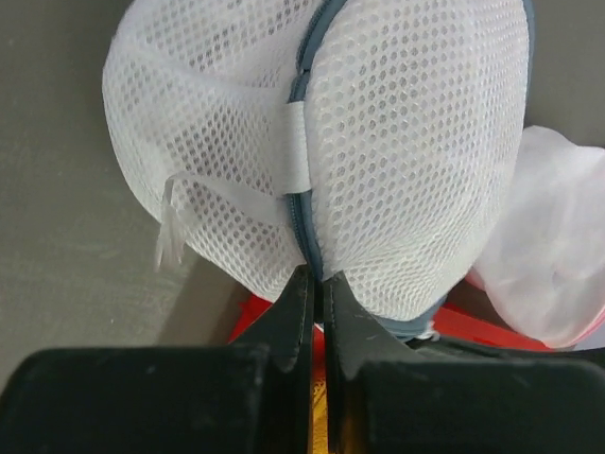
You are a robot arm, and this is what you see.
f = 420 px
The distance from the camera to the point at column 46, row 337 comes out to 10.0 inches.
In this image, the depth of the point at column 143, row 45 is roughly 5.9 inches.
The 3D distance between the point at column 176, row 289 and the point at column 420, row 229 comes to 7.4 inches.
Of the point at column 409, row 250 and the point at column 50, row 138, the camera is farther from the point at column 50, row 138.
The estimated distance from the point at column 50, row 138 to the point at column 535, row 280 is 14.4 inches.
